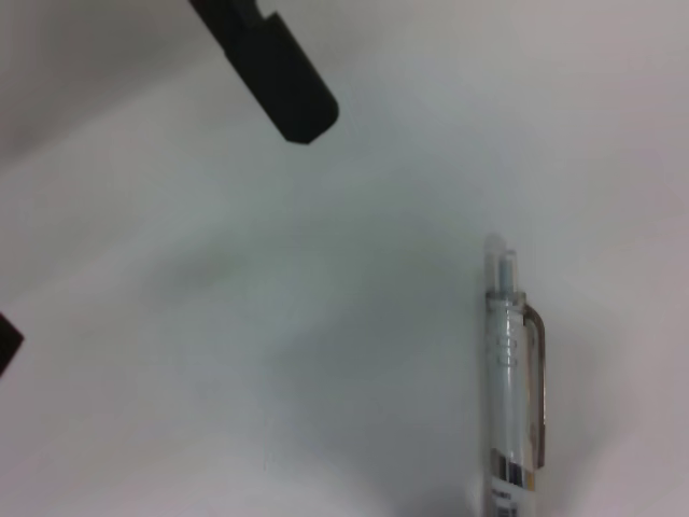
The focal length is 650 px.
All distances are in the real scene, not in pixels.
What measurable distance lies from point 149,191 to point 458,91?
0.091m

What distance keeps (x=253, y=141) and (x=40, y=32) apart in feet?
0.214

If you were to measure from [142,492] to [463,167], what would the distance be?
12.8 cm

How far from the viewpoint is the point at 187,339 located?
0.183 m

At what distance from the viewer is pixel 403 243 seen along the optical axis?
184 mm

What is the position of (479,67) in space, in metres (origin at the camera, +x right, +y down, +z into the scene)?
(0.036, -0.054, 0.185)

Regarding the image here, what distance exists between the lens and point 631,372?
0.611 ft

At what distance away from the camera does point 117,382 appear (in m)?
0.183

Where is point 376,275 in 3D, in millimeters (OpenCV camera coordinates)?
(7, 4, 184)

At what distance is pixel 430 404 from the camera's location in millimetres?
185

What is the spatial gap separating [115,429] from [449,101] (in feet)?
0.429

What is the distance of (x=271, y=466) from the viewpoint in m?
0.184

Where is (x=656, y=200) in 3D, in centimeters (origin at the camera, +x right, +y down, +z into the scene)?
(8.6, -1.7, 18.6)

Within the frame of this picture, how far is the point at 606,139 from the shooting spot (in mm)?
185

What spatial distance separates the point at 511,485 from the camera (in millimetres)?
185

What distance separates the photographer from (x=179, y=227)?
0.183 m

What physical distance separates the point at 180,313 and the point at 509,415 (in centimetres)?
9.7

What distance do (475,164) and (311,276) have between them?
2.21 inches
